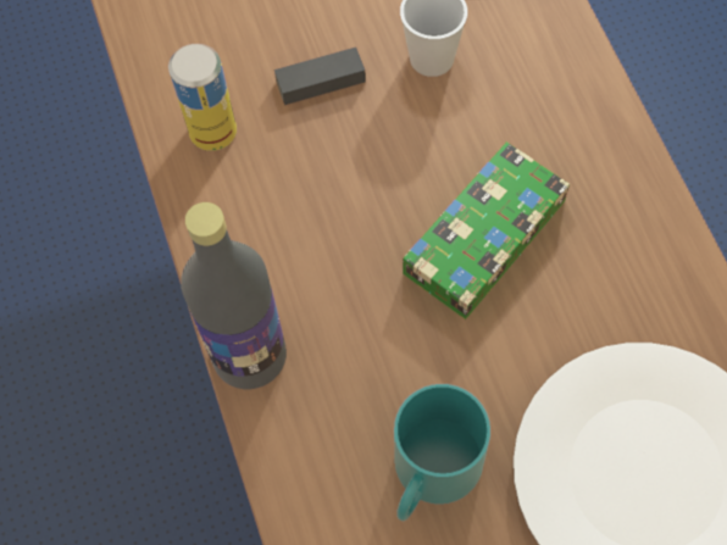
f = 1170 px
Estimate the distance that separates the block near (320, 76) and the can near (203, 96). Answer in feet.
0.5
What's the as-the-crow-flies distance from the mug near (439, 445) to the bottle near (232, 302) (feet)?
0.9
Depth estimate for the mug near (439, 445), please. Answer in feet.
3.8
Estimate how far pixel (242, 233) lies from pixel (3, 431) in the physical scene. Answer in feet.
3.3
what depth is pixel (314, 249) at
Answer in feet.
4.1
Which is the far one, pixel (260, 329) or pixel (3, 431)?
pixel (3, 431)
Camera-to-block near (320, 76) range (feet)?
4.3
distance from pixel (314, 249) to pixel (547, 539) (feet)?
1.3
